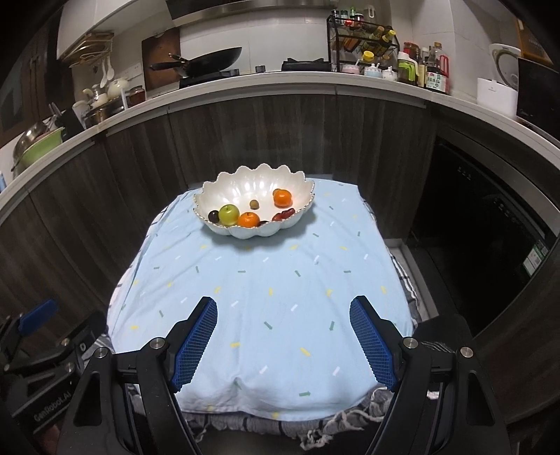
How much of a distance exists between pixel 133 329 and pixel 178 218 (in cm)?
32.4

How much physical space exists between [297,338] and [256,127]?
659 millimetres

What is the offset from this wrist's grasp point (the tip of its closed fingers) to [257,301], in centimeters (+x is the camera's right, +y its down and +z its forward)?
(-4.3, 6.2, 21.1)

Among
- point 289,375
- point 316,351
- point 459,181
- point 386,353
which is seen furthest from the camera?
point 459,181

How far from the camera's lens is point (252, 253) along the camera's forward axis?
42.9 centimetres

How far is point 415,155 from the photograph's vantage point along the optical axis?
2.273ft

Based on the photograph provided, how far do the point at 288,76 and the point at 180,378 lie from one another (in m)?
0.727

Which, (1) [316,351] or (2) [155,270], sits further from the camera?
(2) [155,270]

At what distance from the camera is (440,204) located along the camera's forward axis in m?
0.652

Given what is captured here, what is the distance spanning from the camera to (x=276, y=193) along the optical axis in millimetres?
523

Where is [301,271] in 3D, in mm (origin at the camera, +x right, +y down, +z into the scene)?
(33, 55, 385)

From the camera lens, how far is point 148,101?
537 mm

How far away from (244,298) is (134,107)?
2.587ft

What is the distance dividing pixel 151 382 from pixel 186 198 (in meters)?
0.636

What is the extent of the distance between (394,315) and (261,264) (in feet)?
0.834

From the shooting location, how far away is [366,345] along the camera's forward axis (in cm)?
8.9

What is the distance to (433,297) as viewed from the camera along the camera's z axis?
0.733m

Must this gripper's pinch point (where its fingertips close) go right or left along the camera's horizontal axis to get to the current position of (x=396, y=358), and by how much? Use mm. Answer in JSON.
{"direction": "right", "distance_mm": 42}

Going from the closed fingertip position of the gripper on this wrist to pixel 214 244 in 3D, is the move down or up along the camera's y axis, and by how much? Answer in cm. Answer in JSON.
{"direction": "up", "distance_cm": 2.8}

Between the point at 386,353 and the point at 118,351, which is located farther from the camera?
the point at 118,351

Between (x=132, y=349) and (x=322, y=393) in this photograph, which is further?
(x=132, y=349)

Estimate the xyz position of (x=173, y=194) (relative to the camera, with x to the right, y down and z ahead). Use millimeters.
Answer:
(-473, -202, 834)

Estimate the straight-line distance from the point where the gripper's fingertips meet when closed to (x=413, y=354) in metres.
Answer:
0.083

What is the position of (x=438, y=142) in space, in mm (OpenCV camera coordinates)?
(576, -364, 585)

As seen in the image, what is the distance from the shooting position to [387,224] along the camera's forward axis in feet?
3.074

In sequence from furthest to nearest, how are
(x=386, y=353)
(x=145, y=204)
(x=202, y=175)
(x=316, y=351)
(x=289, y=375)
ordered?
(x=145, y=204) → (x=202, y=175) → (x=316, y=351) → (x=289, y=375) → (x=386, y=353)

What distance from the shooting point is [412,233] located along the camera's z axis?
894 millimetres
